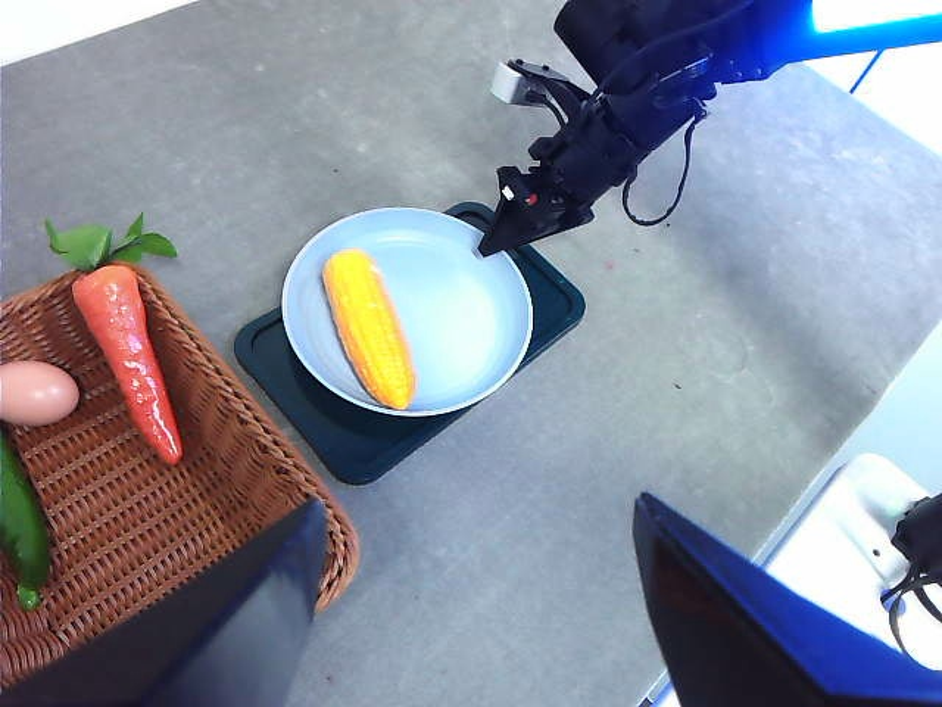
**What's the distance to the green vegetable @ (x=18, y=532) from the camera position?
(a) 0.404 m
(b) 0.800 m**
(a)

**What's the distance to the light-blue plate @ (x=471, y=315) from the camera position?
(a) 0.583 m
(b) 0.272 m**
(a)

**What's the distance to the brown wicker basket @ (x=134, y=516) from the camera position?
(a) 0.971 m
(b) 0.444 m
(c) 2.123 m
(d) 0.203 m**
(b)

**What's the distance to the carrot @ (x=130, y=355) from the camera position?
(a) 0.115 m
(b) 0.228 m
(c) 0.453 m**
(c)

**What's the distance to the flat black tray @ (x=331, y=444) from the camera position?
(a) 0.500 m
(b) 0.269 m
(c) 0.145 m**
(a)

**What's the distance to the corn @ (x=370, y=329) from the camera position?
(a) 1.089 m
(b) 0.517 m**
(b)

